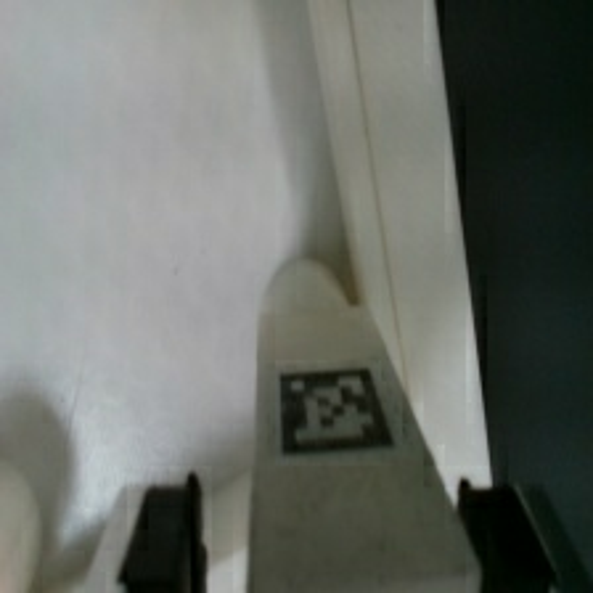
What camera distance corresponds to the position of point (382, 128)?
108 mm

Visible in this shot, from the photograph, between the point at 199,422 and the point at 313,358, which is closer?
the point at 313,358

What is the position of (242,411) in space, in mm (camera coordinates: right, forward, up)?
(-20, 145, -23)

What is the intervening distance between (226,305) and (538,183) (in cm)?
10.8

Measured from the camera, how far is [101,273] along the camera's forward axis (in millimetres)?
133

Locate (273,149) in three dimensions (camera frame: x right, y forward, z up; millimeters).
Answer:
(-8, 132, 25)

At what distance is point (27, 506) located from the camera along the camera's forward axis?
0.141m

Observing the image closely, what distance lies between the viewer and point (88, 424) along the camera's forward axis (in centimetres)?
14.1

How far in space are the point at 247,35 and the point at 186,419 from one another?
2.91 inches

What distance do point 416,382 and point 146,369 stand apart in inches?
3.42

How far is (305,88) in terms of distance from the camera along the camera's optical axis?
129 mm

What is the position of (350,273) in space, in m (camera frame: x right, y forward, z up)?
(0.017, 0.140, 0.003)

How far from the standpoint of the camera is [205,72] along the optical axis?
126 mm

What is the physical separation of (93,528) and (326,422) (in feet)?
0.368

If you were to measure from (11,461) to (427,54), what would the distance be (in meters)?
0.149

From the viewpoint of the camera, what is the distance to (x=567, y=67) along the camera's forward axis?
5.41 inches

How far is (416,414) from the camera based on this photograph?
12.2cm

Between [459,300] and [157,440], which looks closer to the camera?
[459,300]

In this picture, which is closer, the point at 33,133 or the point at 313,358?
the point at 313,358

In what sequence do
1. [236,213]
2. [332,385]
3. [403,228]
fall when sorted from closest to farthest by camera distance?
[332,385] → [403,228] → [236,213]

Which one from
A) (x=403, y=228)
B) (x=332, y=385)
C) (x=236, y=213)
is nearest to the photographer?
(x=332, y=385)

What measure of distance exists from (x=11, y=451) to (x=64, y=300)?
0.119 feet

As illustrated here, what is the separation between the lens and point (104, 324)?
136 millimetres
